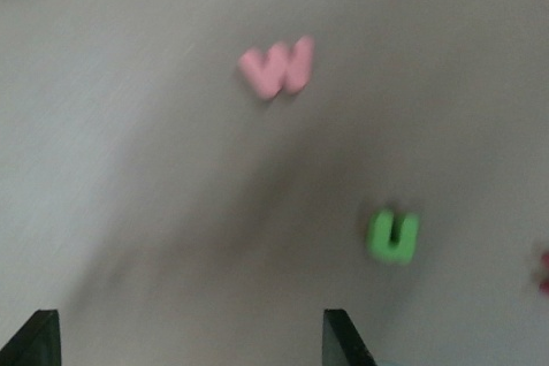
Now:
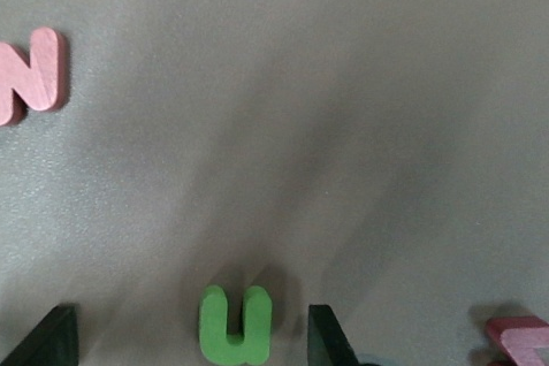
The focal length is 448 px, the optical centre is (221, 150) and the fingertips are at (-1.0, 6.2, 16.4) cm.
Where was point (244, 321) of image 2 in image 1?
[401, 233]
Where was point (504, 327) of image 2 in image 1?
out of view
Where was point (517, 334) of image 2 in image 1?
out of view
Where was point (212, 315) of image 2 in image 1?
[382, 227]
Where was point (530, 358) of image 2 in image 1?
out of view
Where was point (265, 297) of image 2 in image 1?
[415, 219]
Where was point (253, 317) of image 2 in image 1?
[406, 231]
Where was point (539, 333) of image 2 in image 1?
out of view
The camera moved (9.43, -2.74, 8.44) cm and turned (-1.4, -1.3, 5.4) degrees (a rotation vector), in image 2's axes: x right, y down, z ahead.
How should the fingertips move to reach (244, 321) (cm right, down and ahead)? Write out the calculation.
Match in image 1: (401, 233)
Lens distortion: small
With the camera's turn undone = (401, 233) rotated by (1.4, 1.3, -5.4) degrees = (419, 205)
Shift in x = 419 - 244 = 175 px
Pixels from centre = 419 - 221 = 198 px
Depth = (focal length * move right - pixels from centre * move ahead) / shift = (448 * 9.43 - 198 * 8.44) / 175 = (4224.64 - 1671.12) / 175 = 2553.52 / 175 = 14.6 cm
Right of the camera = (x - centre x) * depth / focal length = (244 - 221) * 14.6 / 448 = 0.7 cm
Down from the camera = (y - centre y) * depth / focal length = (321 - 150) * 14.6 / 448 = 5.6 cm
Offset = (right, down, depth) - fingertips = (0.7, 5.6, 14.6) - (-1.0, 6.2, 16.4) = (1.7, -0.6, -1.8) cm
Would the fingertips close on that exact spot? yes
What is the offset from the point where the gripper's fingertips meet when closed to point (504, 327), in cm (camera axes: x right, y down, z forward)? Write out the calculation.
Match in image 1: out of view, so can't triangulate
Depth by eye ≈ 15.6 cm
Right of the camera ≈ 10.0 cm
Down from the camera ≈ 6.3 cm
Offset = (right, down, depth) - fingertips = (10.0, 6.3, 15.6) - (-1.0, 6.2, 16.4) = (11.0, 0.1, -0.8) cm
Would the fingertips close on that exact spot? no
